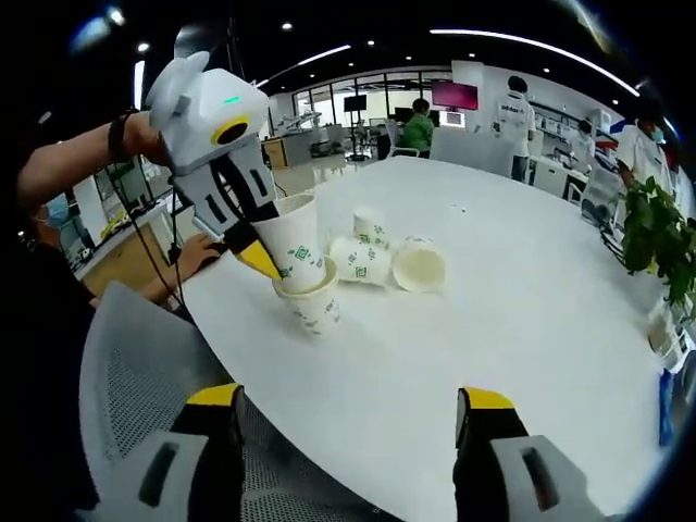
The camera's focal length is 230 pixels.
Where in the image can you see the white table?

(522, 326)

